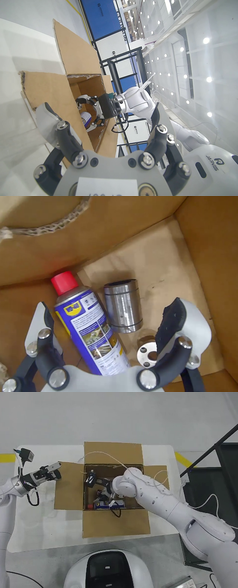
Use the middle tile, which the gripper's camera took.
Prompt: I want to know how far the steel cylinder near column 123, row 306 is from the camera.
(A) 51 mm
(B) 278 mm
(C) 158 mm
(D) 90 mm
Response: C

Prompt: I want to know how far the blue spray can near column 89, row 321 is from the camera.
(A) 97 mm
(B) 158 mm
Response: B

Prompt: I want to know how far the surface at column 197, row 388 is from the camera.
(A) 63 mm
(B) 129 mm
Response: A

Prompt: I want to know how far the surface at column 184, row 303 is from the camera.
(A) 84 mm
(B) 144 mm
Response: A

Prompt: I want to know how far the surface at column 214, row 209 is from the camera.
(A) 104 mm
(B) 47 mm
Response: A

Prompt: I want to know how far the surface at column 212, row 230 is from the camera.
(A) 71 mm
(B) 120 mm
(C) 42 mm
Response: B

